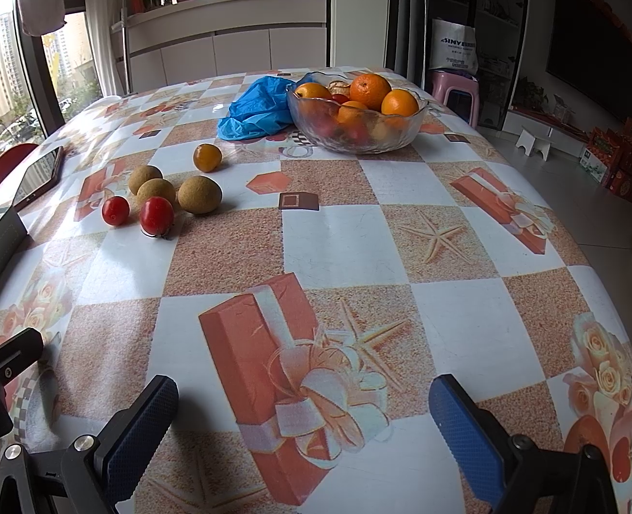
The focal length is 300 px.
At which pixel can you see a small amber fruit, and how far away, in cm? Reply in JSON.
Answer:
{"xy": [207, 158], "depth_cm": 21.5}

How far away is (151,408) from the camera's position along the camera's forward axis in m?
0.078

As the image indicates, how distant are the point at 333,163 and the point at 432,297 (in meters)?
0.140

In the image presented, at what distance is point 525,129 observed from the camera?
1735 millimetres

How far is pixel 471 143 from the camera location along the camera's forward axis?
27.4 centimetres

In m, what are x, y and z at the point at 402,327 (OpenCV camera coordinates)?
(0.040, 0.031, 0.130)

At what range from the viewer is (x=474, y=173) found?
9.11 inches

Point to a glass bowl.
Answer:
(358, 126)

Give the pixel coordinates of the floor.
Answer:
(610,216)

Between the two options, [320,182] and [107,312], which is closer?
[107,312]

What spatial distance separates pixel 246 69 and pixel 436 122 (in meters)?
1.417

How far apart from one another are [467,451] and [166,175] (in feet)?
0.878

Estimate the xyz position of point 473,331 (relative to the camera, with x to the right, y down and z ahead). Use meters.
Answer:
(0.078, 0.034, 0.129)

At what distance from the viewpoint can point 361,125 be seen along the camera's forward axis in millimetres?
209

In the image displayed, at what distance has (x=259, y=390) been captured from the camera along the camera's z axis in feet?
0.353

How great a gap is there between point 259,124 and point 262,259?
168 millimetres

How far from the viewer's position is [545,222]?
18.8 cm

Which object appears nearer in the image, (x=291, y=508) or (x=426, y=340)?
(x=291, y=508)

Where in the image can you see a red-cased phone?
(41, 175)

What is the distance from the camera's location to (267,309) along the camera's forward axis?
135 millimetres

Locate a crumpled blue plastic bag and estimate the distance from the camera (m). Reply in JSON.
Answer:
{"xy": [256, 107], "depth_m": 0.263}

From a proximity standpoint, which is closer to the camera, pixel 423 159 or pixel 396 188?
pixel 396 188
